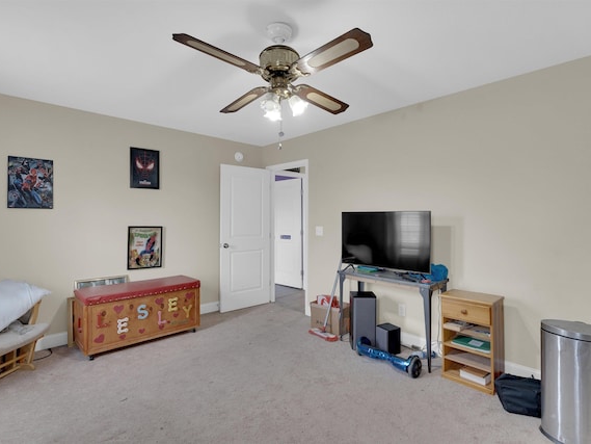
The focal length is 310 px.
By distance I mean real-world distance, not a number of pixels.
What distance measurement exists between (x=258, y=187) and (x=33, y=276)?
9.32 ft

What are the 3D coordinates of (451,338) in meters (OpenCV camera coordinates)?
(1.35, 1.01, 2.68)

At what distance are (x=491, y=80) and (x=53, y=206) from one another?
172 inches

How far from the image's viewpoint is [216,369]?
9.09 ft

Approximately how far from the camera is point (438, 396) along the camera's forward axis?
2339 mm

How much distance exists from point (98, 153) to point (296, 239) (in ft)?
11.5

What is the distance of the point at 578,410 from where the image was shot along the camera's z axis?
1794mm

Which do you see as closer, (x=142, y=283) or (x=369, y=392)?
(x=369, y=392)

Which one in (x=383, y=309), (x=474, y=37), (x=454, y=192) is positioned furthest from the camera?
(x=383, y=309)

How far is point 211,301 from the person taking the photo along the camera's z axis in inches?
175

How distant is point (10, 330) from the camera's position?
2656 millimetres

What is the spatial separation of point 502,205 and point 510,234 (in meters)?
0.25

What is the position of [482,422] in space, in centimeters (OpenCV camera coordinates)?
(123, 132, 204)

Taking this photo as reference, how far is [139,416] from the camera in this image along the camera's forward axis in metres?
2.13

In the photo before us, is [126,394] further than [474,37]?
Yes

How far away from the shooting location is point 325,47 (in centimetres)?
151

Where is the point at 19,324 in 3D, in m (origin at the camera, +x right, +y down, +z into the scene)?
(-2.39, 0.89, 2.74)

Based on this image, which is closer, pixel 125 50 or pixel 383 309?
pixel 125 50

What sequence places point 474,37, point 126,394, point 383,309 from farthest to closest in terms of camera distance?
point 383,309 → point 126,394 → point 474,37

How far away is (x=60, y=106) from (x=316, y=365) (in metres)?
3.68

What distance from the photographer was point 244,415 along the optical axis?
213cm

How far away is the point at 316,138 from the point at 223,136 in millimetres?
1339

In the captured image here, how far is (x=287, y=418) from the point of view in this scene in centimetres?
209
